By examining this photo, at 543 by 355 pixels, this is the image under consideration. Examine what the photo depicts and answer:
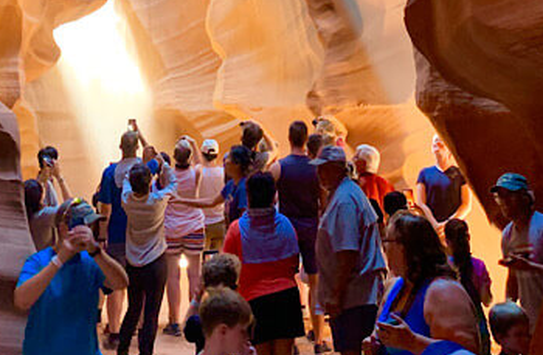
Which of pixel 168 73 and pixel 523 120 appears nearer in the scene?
pixel 523 120

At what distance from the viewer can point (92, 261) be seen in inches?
103

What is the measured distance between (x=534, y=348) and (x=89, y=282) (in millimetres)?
1928

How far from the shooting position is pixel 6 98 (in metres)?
7.71

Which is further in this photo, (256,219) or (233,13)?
(233,13)

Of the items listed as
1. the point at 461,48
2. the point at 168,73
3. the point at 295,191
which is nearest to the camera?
the point at 461,48

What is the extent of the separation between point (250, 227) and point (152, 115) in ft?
43.2

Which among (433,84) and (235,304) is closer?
(235,304)

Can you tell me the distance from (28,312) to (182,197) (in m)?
3.59

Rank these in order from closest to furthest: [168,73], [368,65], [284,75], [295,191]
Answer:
[295,191] → [368,65] → [284,75] → [168,73]

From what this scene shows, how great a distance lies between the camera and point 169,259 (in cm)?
609

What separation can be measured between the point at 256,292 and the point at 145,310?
144 centimetres

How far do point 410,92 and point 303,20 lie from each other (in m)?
4.08

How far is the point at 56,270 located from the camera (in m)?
2.49

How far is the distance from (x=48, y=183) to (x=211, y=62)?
10.6 meters

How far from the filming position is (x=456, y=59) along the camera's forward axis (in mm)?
3112

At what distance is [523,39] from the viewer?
240cm

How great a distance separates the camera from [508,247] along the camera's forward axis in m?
3.71

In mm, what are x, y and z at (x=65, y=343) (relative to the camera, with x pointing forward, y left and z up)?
(2528, 692, -559)

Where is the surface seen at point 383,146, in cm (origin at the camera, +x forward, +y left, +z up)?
(994, -143, 39)

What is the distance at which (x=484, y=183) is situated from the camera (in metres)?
5.09

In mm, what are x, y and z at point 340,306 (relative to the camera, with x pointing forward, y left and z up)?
(3919, -349, -656)

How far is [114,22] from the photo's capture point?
749 inches
